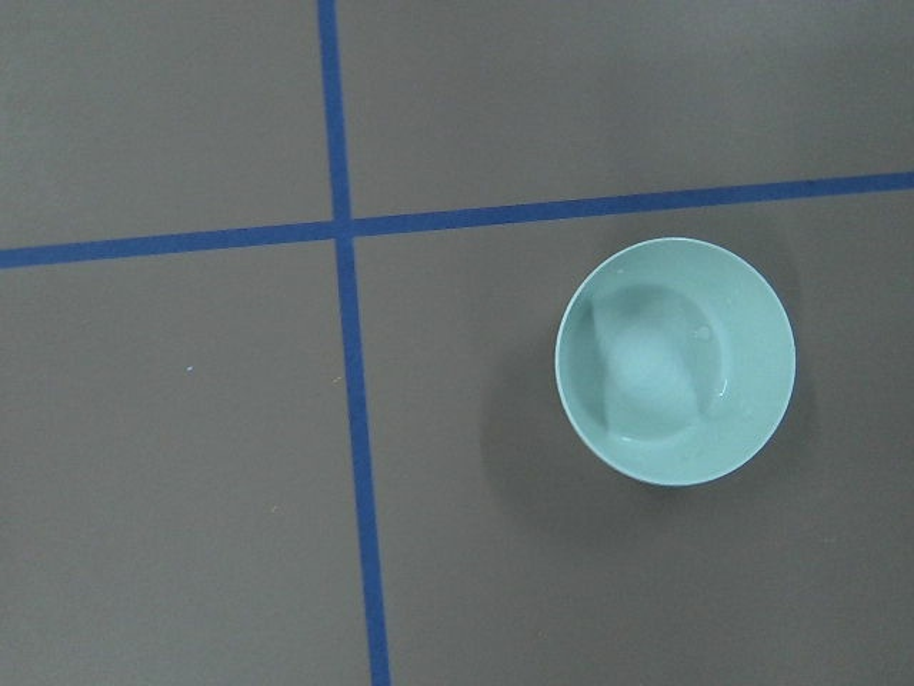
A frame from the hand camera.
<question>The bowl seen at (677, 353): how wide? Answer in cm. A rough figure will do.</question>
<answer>12 cm</answer>
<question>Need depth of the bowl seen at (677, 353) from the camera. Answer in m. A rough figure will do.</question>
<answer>0.34 m</answer>
